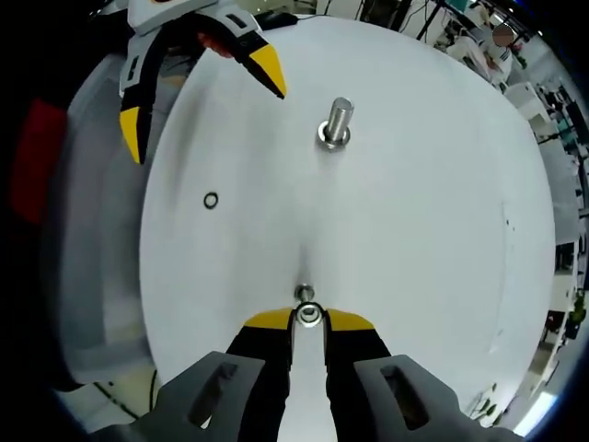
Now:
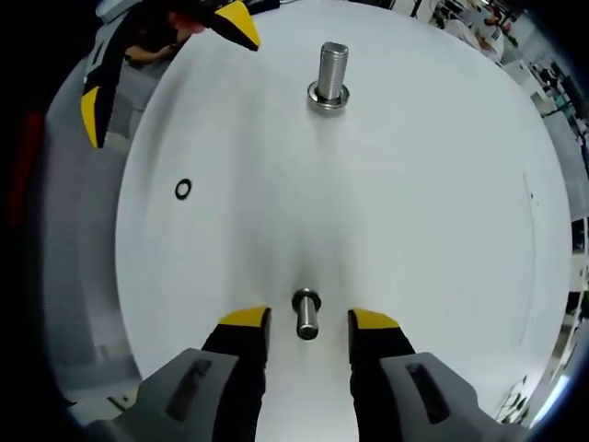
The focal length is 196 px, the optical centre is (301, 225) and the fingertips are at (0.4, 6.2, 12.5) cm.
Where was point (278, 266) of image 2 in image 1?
[284, 272]
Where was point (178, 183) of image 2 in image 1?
[205, 195]
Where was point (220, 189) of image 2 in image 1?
[242, 204]
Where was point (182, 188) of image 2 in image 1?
[210, 200]
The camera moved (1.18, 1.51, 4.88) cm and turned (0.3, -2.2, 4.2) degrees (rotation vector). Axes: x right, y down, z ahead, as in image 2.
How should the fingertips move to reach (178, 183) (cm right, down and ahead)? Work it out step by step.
Same point in image 1: (205, 195)
Lens distortion: too large to triangulate
Estimated depth ≈ 15.0 cm
Right of the camera ≈ -11.2 cm
Down from the camera ≈ -3.8 cm
From the fingertips = (right, down, depth) − fingertips = (-11.2, -3.8, 15.0) − (0.4, 6.2, 12.5) = (-11.6, -10.0, 2.5) cm
If I closed now, would that point be between the fingertips? no
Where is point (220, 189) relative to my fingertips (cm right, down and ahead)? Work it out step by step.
Same point in image 1: (242, 204)
Lens distortion: too large to triangulate
Estimated depth ≈ 14.8 cm
Right of the camera ≈ -6.6 cm
Down from the camera ≈ -2.9 cm
From the fingertips = (right, down, depth) − fingertips = (-6.6, -2.9, 14.8) − (0.4, 6.2, 12.5) = (-7.0, -9.1, 2.3) cm
If I closed now, would that point be between the fingertips? no
